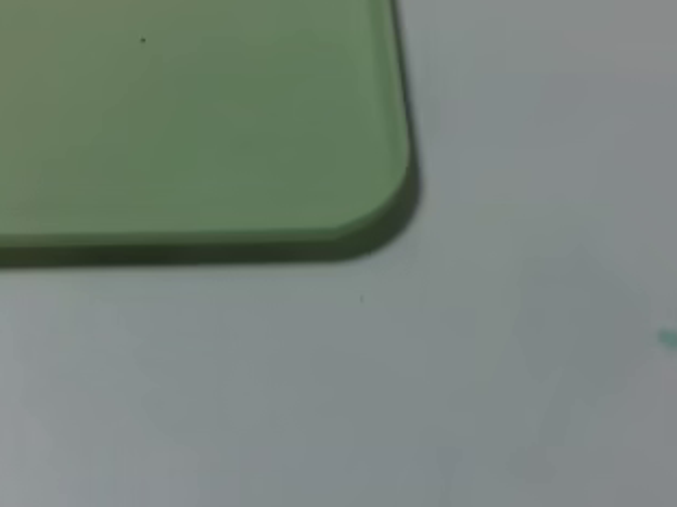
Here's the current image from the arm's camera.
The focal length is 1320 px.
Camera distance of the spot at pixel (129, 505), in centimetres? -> 37.1 centimetres
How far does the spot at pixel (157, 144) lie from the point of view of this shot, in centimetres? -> 43.6 centimetres
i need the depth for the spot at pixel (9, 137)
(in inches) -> 17.0 inches
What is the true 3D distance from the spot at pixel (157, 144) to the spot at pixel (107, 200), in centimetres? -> 2.7 centimetres
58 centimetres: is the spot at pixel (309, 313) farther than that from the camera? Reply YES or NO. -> NO
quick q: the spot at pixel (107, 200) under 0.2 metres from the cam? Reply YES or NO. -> NO
